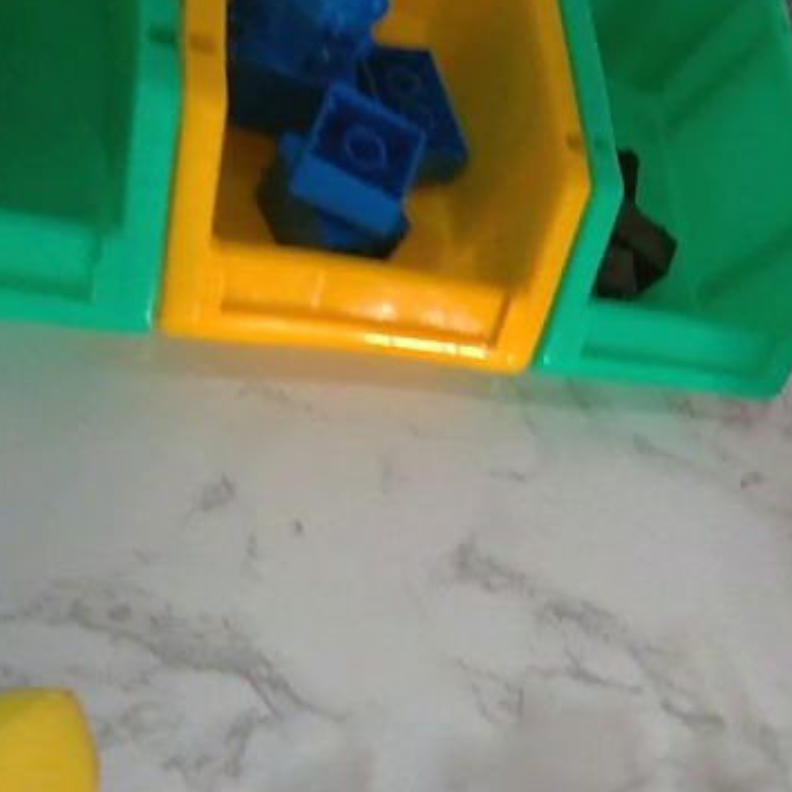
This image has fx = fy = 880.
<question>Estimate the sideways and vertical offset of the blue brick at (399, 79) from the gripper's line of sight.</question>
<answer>left 0.051 m / up 0.039 m</answer>
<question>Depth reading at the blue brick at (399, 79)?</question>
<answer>0.320 m</answer>
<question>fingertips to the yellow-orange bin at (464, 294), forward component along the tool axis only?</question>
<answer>0.202 m</answer>
